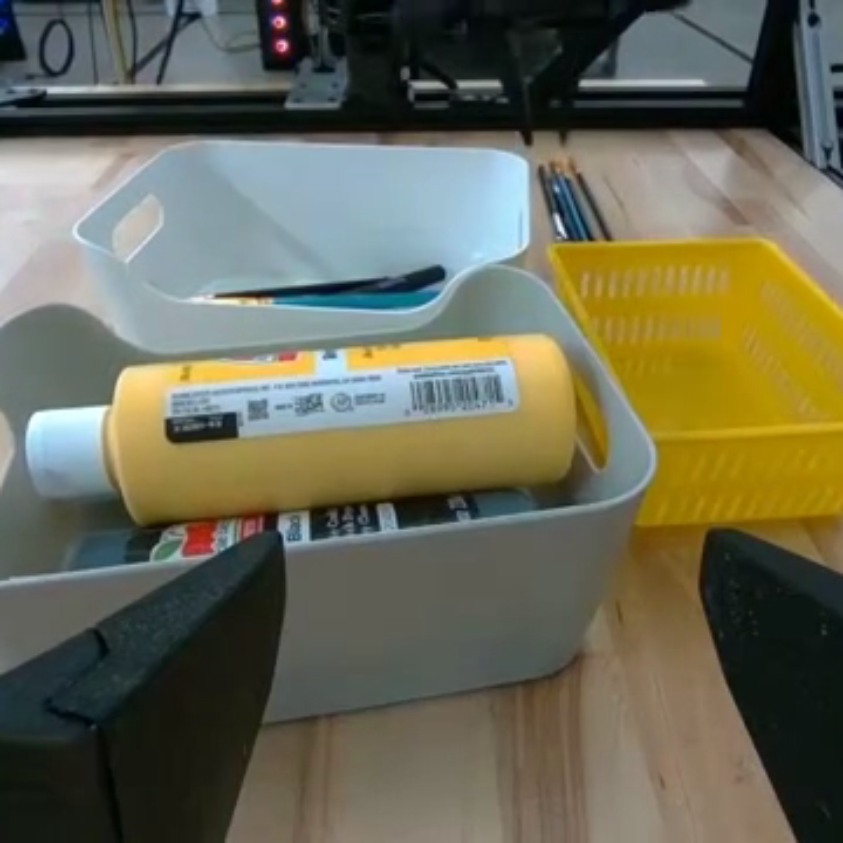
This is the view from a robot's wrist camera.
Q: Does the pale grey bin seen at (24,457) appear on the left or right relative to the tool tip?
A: left
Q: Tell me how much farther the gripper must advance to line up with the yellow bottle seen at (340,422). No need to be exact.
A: 0.11 metres
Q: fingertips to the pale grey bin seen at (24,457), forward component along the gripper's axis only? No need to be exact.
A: 0.12 metres
